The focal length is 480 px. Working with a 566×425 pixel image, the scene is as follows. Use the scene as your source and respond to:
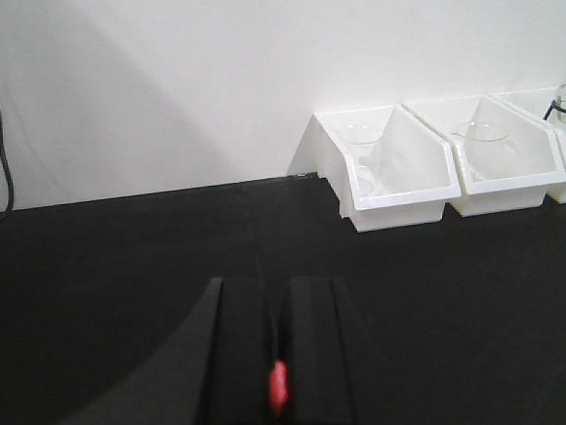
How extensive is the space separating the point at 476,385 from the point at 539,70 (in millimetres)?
631

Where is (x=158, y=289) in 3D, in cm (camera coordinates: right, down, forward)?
(-15.7, 9.7, 61.4)

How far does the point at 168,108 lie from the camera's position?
30.05 inches

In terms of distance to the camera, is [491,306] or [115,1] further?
[115,1]

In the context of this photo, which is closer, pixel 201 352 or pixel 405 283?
pixel 201 352

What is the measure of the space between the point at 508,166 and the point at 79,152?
668 millimetres

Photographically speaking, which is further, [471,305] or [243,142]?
[243,142]

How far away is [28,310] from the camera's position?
592 mm

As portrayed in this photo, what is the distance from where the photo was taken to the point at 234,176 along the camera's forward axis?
0.846 meters

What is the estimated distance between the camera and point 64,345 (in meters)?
0.543

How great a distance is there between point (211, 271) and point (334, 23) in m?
0.425

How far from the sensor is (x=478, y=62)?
82.9 centimetres

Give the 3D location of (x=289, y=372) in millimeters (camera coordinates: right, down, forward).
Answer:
(1, 27, 83)

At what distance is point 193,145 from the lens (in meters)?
0.803

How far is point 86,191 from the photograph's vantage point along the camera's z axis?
2.642 ft

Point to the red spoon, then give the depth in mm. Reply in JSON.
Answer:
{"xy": [278, 385], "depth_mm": 85}

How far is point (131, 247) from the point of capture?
2.279 feet

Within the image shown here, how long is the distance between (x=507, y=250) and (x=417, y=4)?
402 mm
